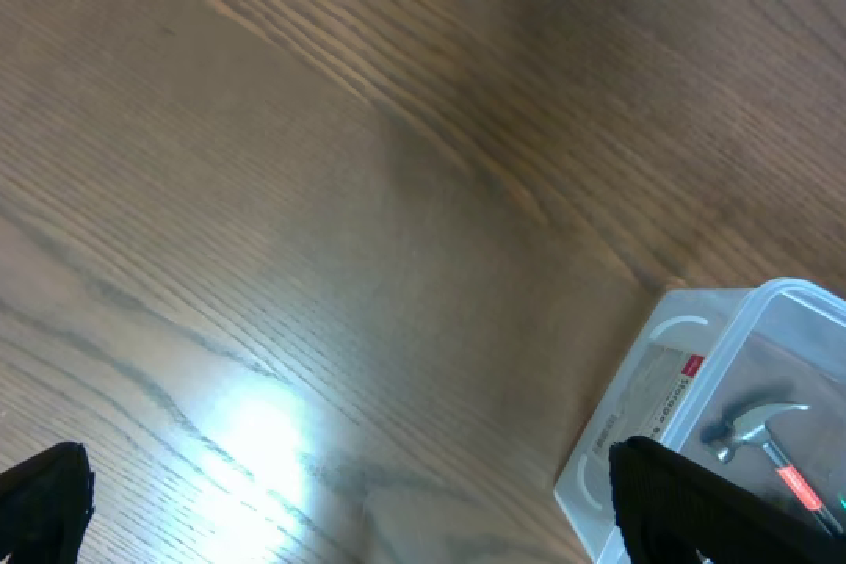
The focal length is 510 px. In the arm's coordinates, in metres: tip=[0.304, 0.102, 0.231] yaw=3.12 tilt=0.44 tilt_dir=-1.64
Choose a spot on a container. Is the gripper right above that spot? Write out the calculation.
Container: at (735, 350)
Where the gripper would land: (357, 327)
Offset right in the picture ≈ 0.182 m
Offset up in the picture ≈ 0.001 m
Picture right, in the arm's axes = (cos(yaw), sin(yaw)) = (cos(3.12), sin(3.12)) = (-1.000, 0.022)
Picture up, in the arm's axes = (-sin(yaw), cos(yaw)) = (-0.022, -1.000)
Move = offset right × picture right + offset up × picture up = 0.182 × (-1.000, 0.022) + 0.001 × (-0.022, -1.000) = (-0.182, 0.003) m
New position = tip + move = (0.304, 0.102) + (-0.182, 0.003) = (0.122, 0.105) m
Length of the move = √((-0.182)² + 0.003²) = 0.182 m
Lined up (within 0.02 m)? 0.182 ≥ 0.02, so no
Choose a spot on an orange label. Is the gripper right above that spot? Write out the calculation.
Orange label: at (788, 472)
Where the gripper would land: (357, 327)
Offset right in the picture ≈ 0.288 m
Offset up in the picture ≈ -0.093 m
Picture right, in the arm's axes = (cos(yaw), sin(yaw)) = (cos(3.12), sin(3.12)) = (-1.000, 0.022)
Picture up, in the arm's axes = (-sin(yaw), cos(yaw)) = (-0.022, -1.000)
Move = offset right × picture right + offset up × picture up = 0.288 × (-1.000, 0.022) + (-0.093) × (-0.022, -1.000) = (-0.286, 0.099) m
New position = tip + move = (0.304, 0.102) + (-0.286, 0.099) = (0.018, 0.201) m
Length of the move = √((-0.286)² + 0.099²) = 0.303 m
Lined up (within 0.02 m)? 0.303 ≥ 0.02, so no
